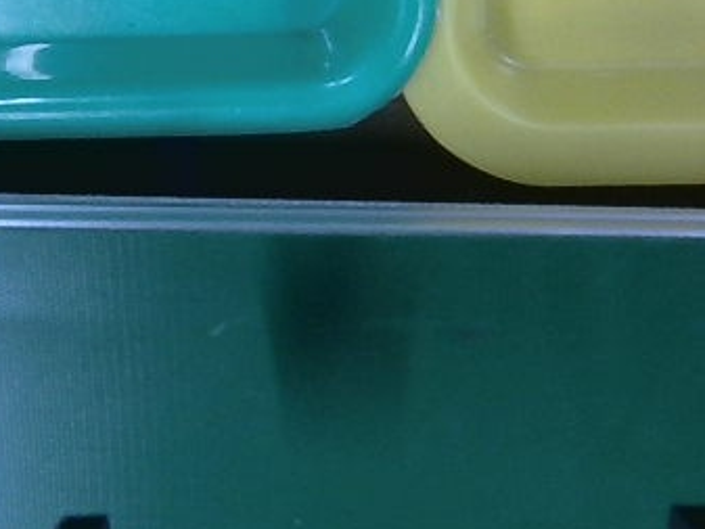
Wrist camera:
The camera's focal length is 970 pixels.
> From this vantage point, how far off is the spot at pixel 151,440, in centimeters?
About 18.5 cm from the camera.
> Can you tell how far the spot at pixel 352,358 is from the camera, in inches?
It's about 7.2 in away.
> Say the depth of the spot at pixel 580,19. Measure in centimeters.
Estimated at 23.2 cm.
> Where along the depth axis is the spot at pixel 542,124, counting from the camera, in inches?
The depth is 8.3 in.
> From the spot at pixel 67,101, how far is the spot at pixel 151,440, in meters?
Around 0.076 m.
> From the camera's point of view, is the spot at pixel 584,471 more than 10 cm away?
Yes.
